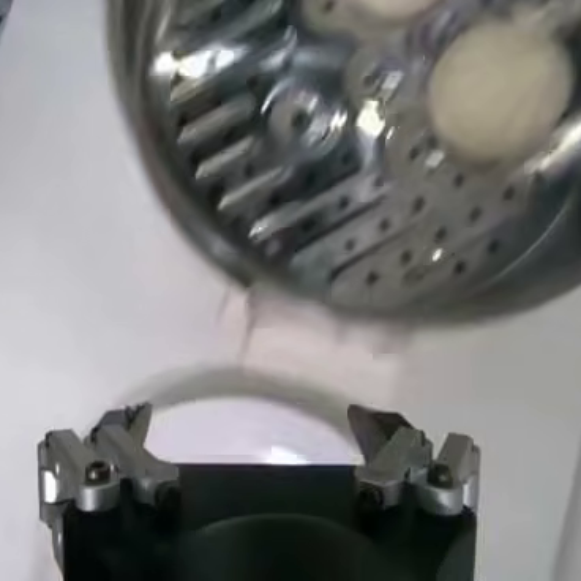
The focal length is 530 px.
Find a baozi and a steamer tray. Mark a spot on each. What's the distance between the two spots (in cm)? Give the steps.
Baozi: pixel (501, 92), depth ≈ 27.7 cm
Steamer tray: pixel (348, 221), depth ≈ 31.2 cm
Offset in the image plane ≈ 9.8 cm
Depth offset = 31.2 − 27.7 = 3.5 cm
Straight-line distance = √(offset in the image plane² + depth offset²) = √(9.8² + 3.5²) = 10.4 cm
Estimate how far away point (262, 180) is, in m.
0.31
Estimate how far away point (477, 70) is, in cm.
28.3
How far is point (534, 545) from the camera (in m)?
0.44
